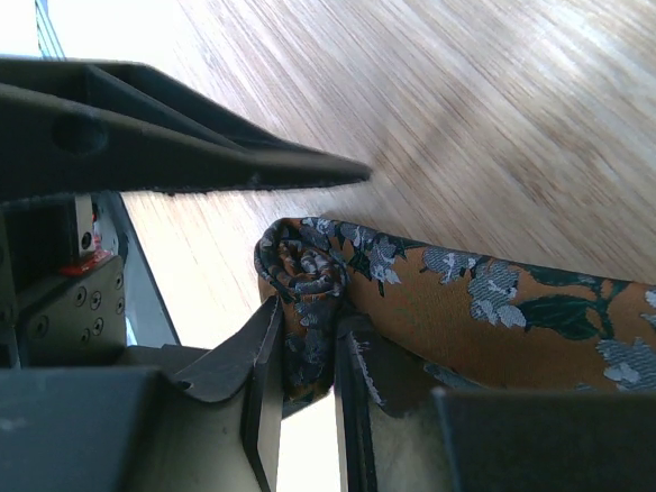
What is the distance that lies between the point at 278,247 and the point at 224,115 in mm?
46

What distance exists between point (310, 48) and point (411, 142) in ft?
0.18

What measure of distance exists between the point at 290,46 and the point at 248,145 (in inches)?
2.40

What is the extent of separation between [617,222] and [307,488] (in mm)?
179

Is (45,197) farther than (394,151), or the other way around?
(394,151)

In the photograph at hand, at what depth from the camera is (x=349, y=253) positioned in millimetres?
136

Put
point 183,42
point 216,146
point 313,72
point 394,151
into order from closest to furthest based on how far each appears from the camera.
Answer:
point 216,146 < point 394,151 < point 313,72 < point 183,42

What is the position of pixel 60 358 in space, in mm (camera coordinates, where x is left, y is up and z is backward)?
(77, -32, -123)

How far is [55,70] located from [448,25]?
93 mm

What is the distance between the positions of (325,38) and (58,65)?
78 millimetres

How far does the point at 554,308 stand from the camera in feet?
0.29

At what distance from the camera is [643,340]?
8.0cm

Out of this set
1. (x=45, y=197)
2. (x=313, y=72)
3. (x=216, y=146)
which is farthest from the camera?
(x=313, y=72)

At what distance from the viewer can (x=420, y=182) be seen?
0.12m

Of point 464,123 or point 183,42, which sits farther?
point 183,42

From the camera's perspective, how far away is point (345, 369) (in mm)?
91

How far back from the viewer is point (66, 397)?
3.3 centimetres

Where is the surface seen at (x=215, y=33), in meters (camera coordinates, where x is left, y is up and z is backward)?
(0.051, 0.096, -0.198)

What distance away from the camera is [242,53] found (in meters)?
0.18

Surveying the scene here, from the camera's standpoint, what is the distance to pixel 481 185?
0.11m

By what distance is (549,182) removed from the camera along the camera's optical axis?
0.09 meters

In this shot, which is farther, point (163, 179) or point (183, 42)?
point (183, 42)

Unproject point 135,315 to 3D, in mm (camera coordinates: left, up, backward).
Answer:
(185, -66, -416)
